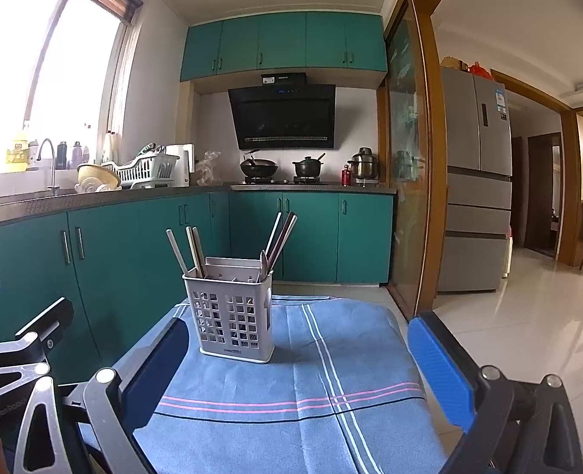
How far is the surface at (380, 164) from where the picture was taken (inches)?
90 in

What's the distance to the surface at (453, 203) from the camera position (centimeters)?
169 cm

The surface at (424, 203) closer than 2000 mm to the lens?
yep

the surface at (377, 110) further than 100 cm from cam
yep

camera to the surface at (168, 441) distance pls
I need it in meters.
0.23 m

